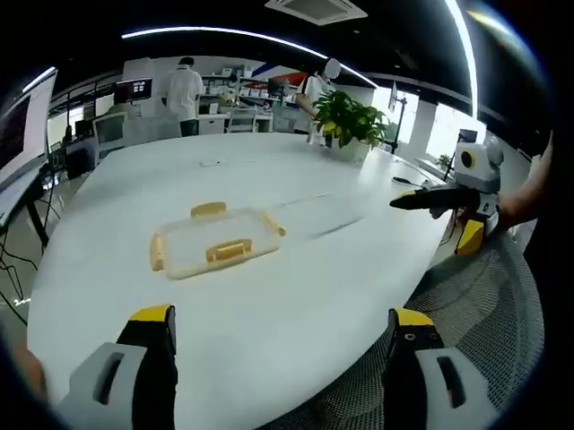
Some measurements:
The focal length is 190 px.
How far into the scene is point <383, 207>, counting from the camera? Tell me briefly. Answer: In this image, the depth of point <383, 207> is roughly 46.5 centimetres.
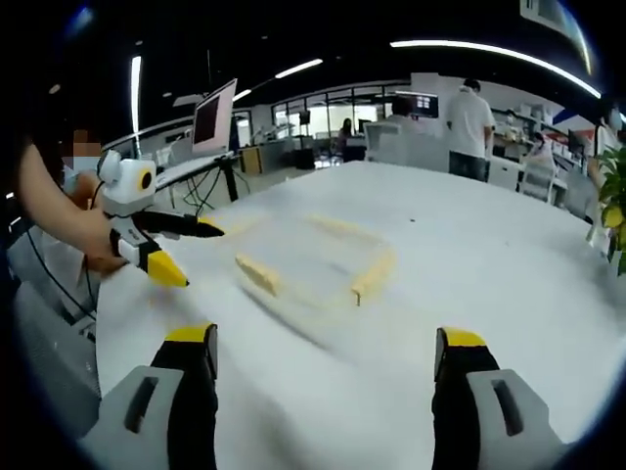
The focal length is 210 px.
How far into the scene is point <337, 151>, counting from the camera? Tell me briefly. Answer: In this image, the depth of point <337, 151> is roughly 458.3 centimetres.
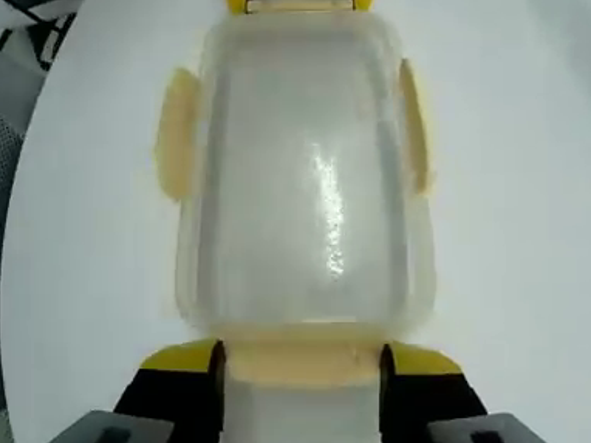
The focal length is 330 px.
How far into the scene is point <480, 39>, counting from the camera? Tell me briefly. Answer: In this image, the depth of point <480, 39> is roughly 20.2 centimetres.
